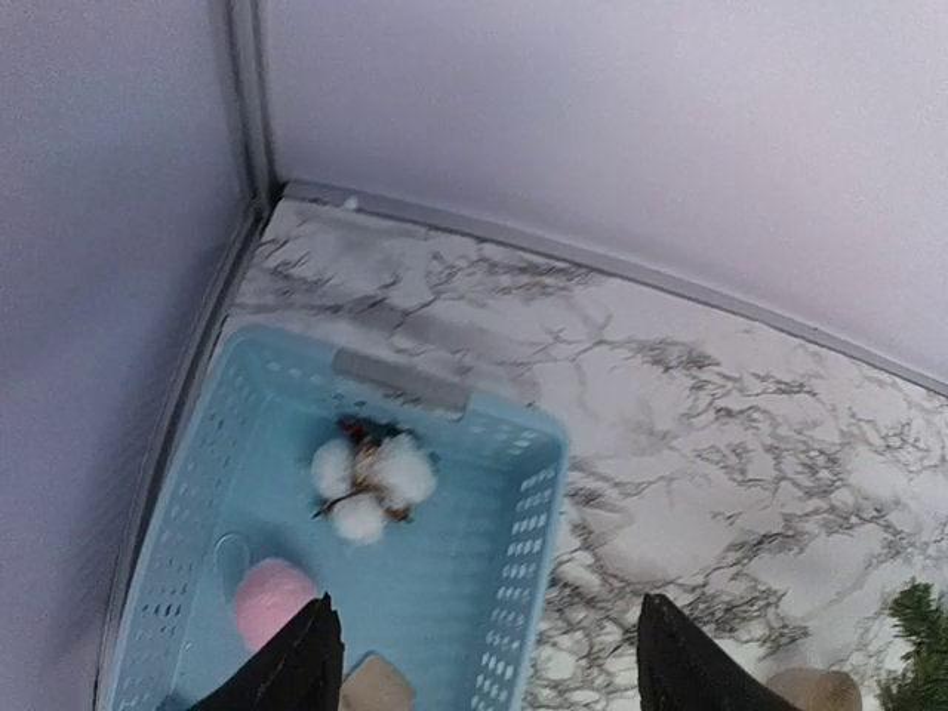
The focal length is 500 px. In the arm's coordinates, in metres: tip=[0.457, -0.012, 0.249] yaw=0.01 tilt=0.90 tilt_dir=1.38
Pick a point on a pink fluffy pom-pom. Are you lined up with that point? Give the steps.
Pink fluffy pom-pom: at (274, 591)
Where the gripper would land if lowered straight down: (403, 600)
Gap right in the image ≈ -0.079 m
Gap up in the image ≈ 0.001 m
Image right, in the arm's axes = (cos(yaw), sin(yaw)) = (cos(0.01), sin(0.01)) = (1.000, 0.010)
Image up, in the arm's axes = (-sin(yaw), cos(yaw)) = (-0.010, 1.000)
Move = gap right × image right + gap up × image up = -0.079 × (1.000, 0.010) + 0.001 × (-0.010, 1.000) = (-0.079, 0.000) m
Goal = tip + move = (0.457, -0.012) + (-0.079, 0.000) = (0.378, -0.012) m
Distance to move = √((-0.079)² + 0.000²) = 0.079 m
Lined up (within 0.02 m)? 0.079 ≥ 0.02, so no
